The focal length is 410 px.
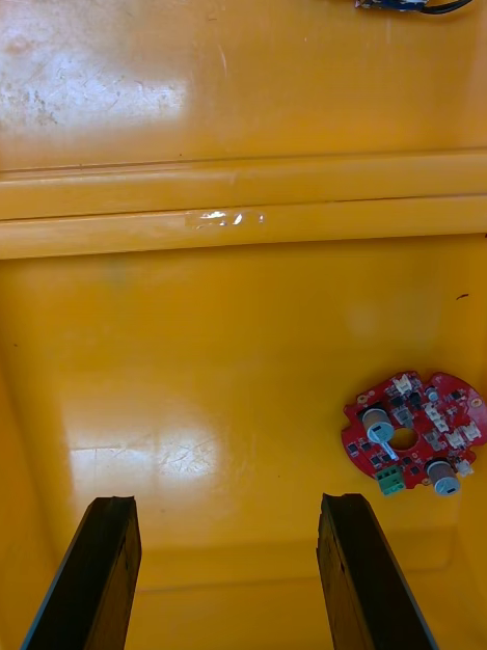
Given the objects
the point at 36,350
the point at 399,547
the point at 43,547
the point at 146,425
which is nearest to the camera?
the point at 36,350

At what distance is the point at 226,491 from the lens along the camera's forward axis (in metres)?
0.28

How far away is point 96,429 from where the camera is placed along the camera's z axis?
263 mm

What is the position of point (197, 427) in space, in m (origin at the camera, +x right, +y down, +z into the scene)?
(-0.030, 0.066, 0.266)

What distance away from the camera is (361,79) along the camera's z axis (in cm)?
20.4

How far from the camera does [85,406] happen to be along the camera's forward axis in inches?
10.11

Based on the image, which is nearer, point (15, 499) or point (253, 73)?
point (253, 73)

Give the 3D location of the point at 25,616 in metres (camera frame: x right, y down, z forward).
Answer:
(-0.143, 0.190, 0.264)

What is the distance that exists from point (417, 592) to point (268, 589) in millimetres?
113

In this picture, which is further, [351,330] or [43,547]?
[43,547]

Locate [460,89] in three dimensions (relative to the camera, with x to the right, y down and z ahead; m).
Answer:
(0.111, -0.121, 0.208)

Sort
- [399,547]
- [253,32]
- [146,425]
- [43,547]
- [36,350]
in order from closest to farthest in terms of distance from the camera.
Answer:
[253,32] → [36,350] → [146,425] → [43,547] → [399,547]

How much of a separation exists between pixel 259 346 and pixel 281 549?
165 mm

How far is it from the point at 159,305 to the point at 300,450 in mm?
135

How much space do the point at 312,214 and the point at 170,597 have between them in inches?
11.90

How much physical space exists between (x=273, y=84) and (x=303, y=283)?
4.15 inches

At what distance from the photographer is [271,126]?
20.8 cm

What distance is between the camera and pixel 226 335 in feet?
0.81

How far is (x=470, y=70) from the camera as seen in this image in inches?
8.07

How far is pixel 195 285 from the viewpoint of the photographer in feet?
0.77

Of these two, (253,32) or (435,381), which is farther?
(435,381)

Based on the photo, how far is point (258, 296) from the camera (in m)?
0.24
